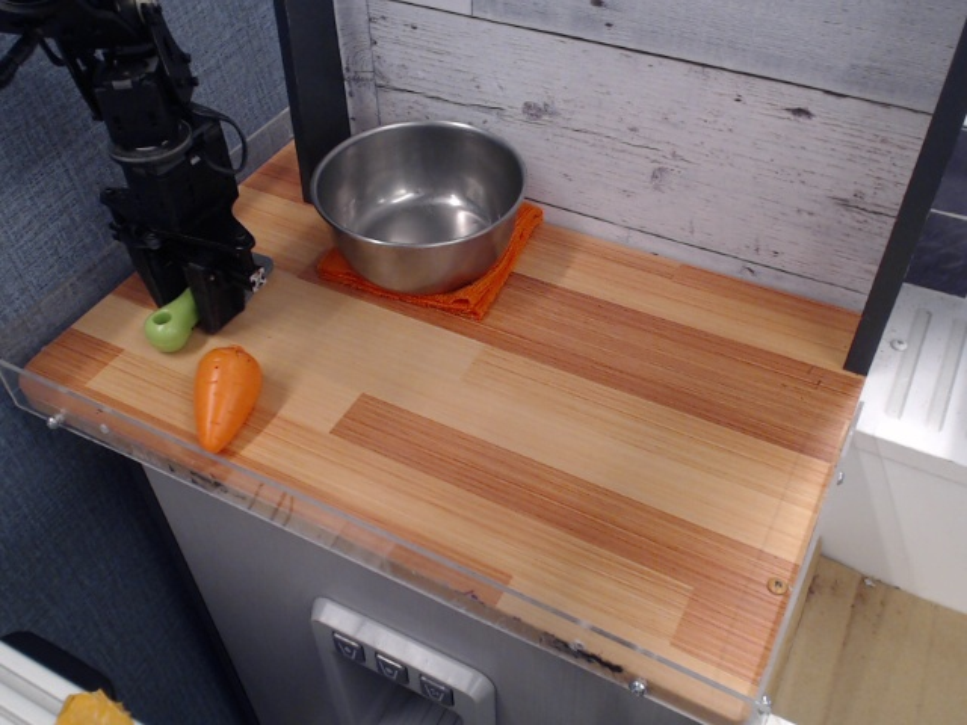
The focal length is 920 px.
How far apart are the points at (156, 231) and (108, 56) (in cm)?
8.5
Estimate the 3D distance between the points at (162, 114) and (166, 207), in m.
0.05
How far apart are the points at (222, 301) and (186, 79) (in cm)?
11.7
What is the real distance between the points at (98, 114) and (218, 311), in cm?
11.2
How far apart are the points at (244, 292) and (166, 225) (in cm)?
5.8
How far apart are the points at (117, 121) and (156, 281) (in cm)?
10.3
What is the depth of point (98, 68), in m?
0.42
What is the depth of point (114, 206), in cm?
48.2
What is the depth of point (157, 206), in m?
0.45
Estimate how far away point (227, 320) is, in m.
0.50
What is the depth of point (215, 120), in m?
0.46
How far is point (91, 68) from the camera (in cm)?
42.7
